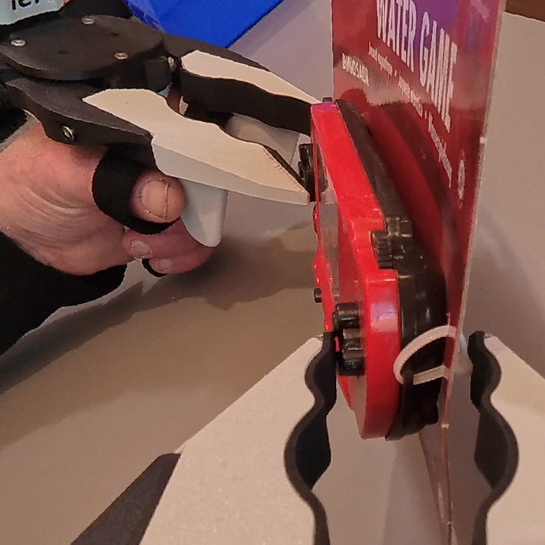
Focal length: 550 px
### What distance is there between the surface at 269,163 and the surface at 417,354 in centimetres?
about 14.3 cm

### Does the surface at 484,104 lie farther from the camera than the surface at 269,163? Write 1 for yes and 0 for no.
0

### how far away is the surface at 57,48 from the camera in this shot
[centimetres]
about 30.4 cm

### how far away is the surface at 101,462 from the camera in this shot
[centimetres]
about 31.7 cm

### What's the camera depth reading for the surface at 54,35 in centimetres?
about 31.6 cm

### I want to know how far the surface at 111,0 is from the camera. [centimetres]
about 85.6 cm

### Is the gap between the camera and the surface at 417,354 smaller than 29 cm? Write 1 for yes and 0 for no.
1

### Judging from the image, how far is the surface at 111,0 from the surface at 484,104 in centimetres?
about 84.1 cm

